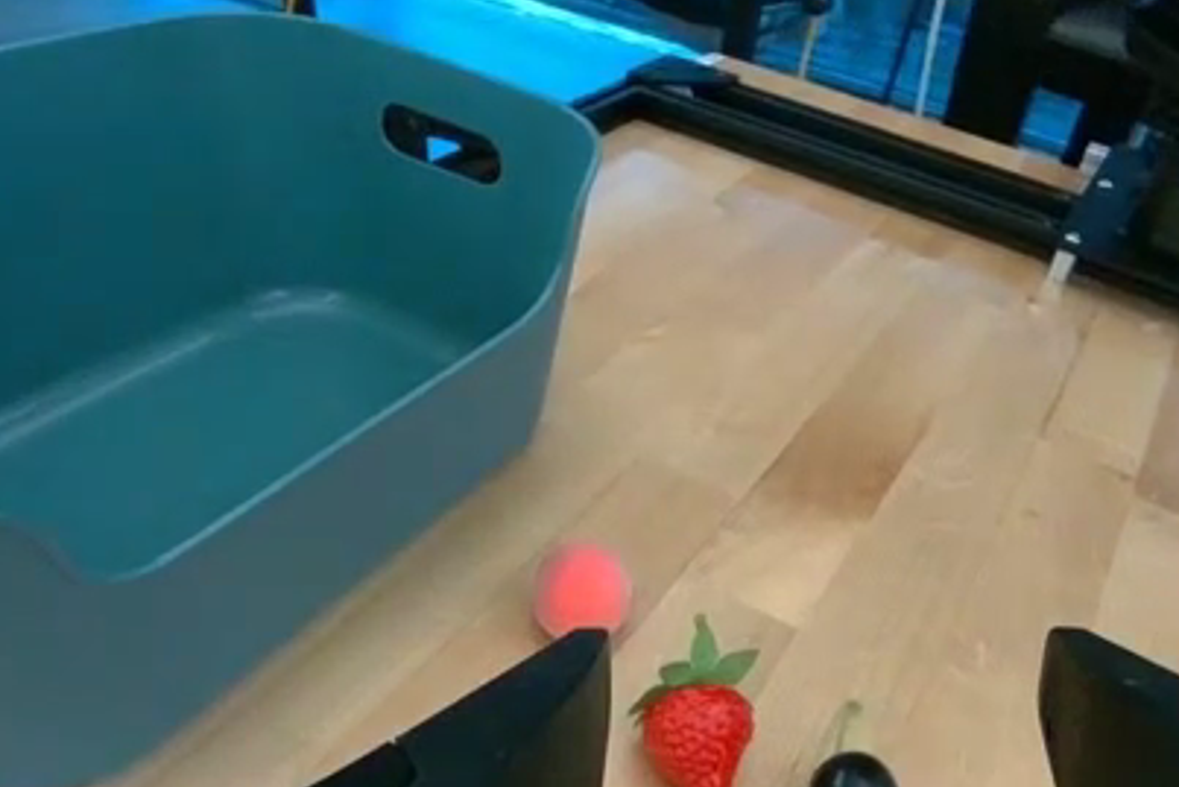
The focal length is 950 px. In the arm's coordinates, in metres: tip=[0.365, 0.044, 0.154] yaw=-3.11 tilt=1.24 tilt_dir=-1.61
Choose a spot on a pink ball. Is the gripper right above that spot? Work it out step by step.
Pink ball: pixel (586, 592)
Spot straight below the gripper: below the picture
Gap right in the picture ≈ -0.030 m
Gap up in the picture ≈ 0.147 m
Picture right, in the arm's axes = (cos(yaw), sin(yaw)) = (cos(-3.11), sin(-3.11)) = (-1.000, -0.032)
Picture up, in the arm's axes = (-sin(yaw), cos(yaw)) = (0.032, -1.000)
Move = gap right × picture right + gap up × picture up = -0.030 × (-1.000, -0.032) + 0.147 × (0.032, -1.000) = (0.035, -0.146) m
Target = tip + move = (0.365, 0.044) + (0.035, -0.146) = (0.400, -0.102) m
Distance to move = √(0.035² + (-0.146)²) = 0.150 m
Lined up (within 0.02 m)? 0.150 ≥ 0.02, so no
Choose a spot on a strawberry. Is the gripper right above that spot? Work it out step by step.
Strawberry: pixel (691, 709)
Spot straight below the gripper: below the picture
Gap right in the picture ≈ 0.004 m
Gap up in the picture ≈ 0.101 m
Picture right, in the arm's axes = (cos(yaw), sin(yaw)) = (cos(-3.11), sin(-3.11)) = (-1.000, -0.032)
Picture up, in the arm's axes = (-sin(yaw), cos(yaw)) = (0.032, -1.000)
Move = gap right × picture right + gap up × picture up = 0.004 × (-1.000, -0.032) + 0.101 × (0.032, -1.000) = (-0.001, -0.101) m
Target = tip + move = (0.365, 0.044) + (-0.001, -0.101) = (0.364, -0.057) m
Distance to move = √((-0.001)² + (-0.101)²) = 0.101 m
Lined up (within 0.02 m)? 0.101 ≥ 0.02, so no
